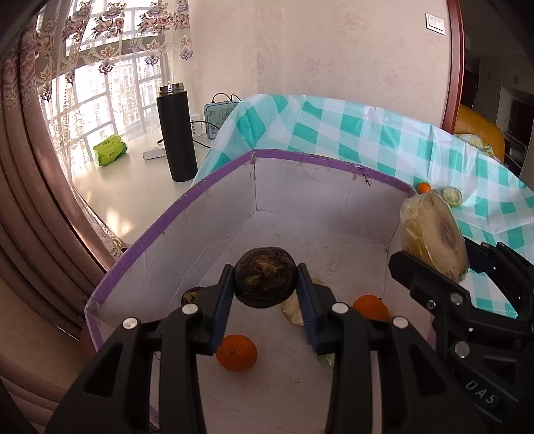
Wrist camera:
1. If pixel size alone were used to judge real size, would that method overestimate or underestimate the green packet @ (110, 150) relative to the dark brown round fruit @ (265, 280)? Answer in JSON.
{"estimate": "underestimate"}
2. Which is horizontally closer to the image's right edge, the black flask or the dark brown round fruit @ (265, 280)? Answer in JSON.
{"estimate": "the dark brown round fruit"}
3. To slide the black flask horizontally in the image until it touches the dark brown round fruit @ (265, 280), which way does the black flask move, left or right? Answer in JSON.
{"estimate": "right"}
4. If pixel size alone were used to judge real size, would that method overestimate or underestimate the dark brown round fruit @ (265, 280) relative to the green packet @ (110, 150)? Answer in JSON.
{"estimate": "overestimate"}
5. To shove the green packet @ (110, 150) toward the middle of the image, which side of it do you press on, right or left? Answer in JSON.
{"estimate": "left"}
